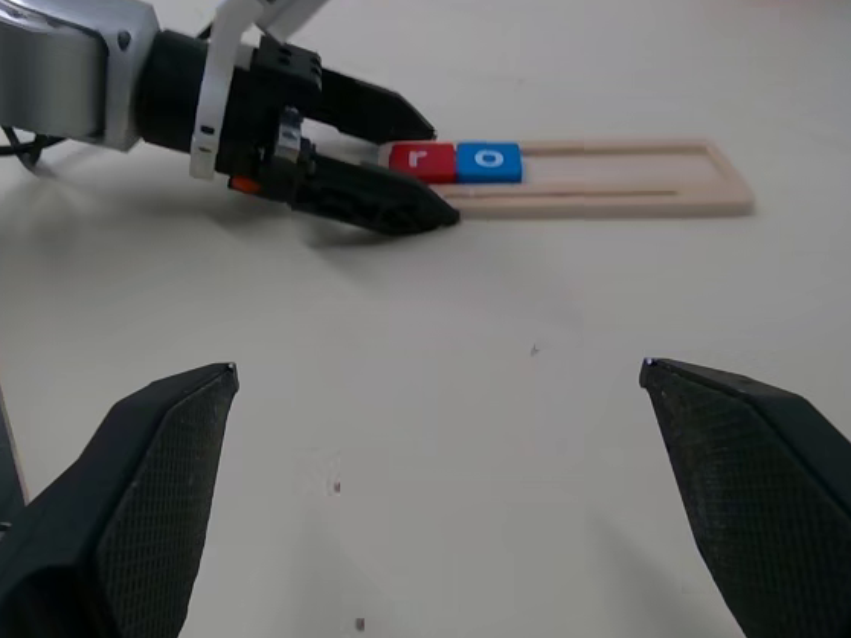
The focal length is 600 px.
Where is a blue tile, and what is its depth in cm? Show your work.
Pixel: (482, 161)
Edge pixels: (458, 162), (522, 162)
Span in pixels = 522 - 458 = 64 px
True span: about 3.1 cm
Distance from the camera = focal length * true span / span in pixels = 600 * 3.1 / 64 = 29.1 cm
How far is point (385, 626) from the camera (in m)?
0.157
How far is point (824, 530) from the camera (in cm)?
6.2
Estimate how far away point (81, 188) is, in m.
0.320
